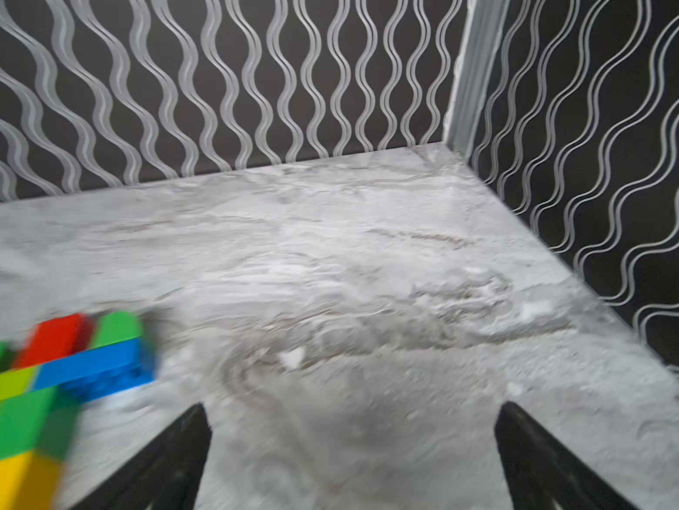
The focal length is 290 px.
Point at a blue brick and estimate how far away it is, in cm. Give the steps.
Location: (103, 371)
Endpoints: (87, 350), (101, 397)
Size in the image = √((101 - 87)² + (397 - 350)²) = 49 px
Actual size ≈ 3.5 cm
Depth = focal length × actual size / size in the image = 290 × 3.5 / 49 = 20.7 cm
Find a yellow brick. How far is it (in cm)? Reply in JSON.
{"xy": [16, 501], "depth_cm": 15.6}
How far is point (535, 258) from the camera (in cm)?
32.3
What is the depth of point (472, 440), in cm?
20.5
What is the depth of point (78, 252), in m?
0.325
